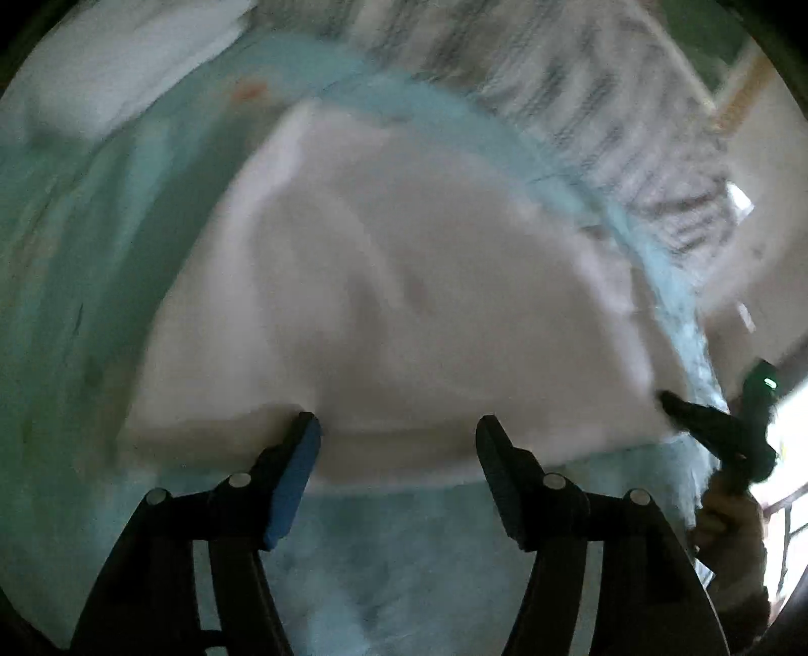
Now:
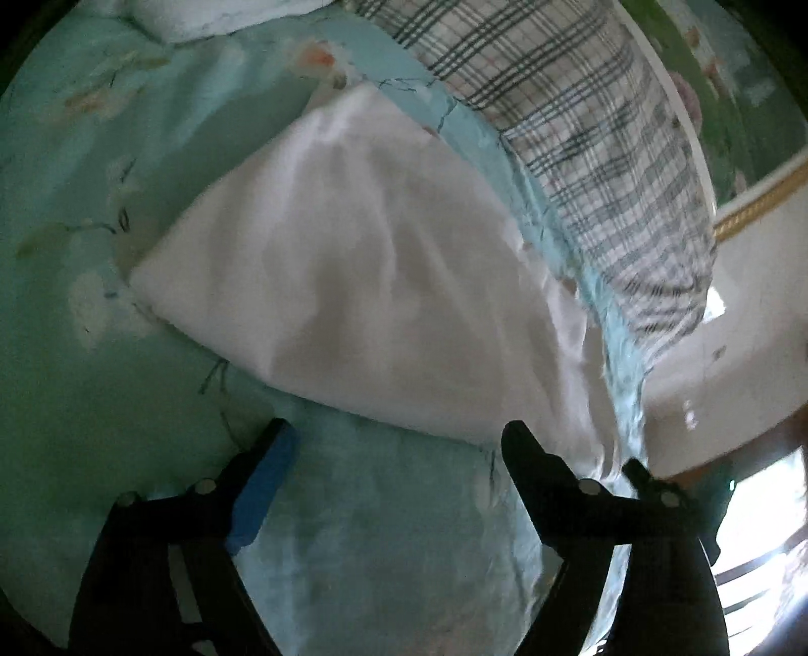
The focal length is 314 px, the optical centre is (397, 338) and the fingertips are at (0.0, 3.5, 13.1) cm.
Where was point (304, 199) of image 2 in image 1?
[273, 256]
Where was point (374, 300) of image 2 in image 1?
[382, 341]
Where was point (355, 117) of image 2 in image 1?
[303, 141]
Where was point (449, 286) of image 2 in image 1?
[466, 287]
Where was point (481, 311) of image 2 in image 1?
[509, 301]
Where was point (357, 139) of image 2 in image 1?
[312, 164]
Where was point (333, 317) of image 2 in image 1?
[345, 383]
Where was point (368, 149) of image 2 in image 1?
[327, 170]
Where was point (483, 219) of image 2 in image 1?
[482, 198]
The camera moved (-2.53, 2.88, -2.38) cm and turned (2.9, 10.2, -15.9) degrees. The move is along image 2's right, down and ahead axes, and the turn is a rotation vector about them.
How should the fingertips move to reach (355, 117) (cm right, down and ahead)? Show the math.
Match in image 1: (303, 141)
Lens distortion: large, but it has little effect on this depth
With the camera's turn undone = (303, 141) rotated by (-2.9, -10.2, 15.9) degrees = (302, 126)
Shift in x = 302 - 355 = -53 px
Pixels from centre = 302 - 397 = -95 px
Depth = (focal length × move right - pixels from centre × move ahead) / shift = (314 × (-2.53) - (-95) × (-2.38)) / (-53) = (-794.42 - 226.1) / (-53) = -1020.52 / (-53) = 19.3 cm
Right of the camera ≈ -3.2 cm
Down from the camera ≈ -16.8 cm
Offset = (right, down, depth) - fingertips = (-3.2, -16.8, 19.3) - (0.0, 3.5, 13.1) = (-3.2, -20.3, 6.2) cm
Is that point where the fingertips would close? no
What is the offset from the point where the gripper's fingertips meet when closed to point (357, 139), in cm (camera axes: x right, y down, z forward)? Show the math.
Match in image 1: (312, 164)
Lens distortion: large, but it has little effect on this depth
With the camera's turn undone = (312, 164) rotated by (-2.9, -10.2, 15.9) degrees = (304, 151)
Shift in x = 304 - 357 = -53 px
Pixels from centre = 304 - 397 = -93 px
Depth = (focal length × move right - pixels from centre × move ahead) / shift = (314 × (-2.53) - (-93) × (-2.38)) / (-53) = (-794.42 - 221.34) / (-53) = -1015.76 / (-53) = 19.2 cm
Right of the camera ≈ -2.9 cm
Down from the camera ≈ -14.4 cm
Offset = (right, down, depth) - fingertips = (-2.9, -14.4, 19.2) - (0.0, 3.5, 13.1) = (-2.9, -17.9, 6.1) cm
Is that point where the fingertips would close? no
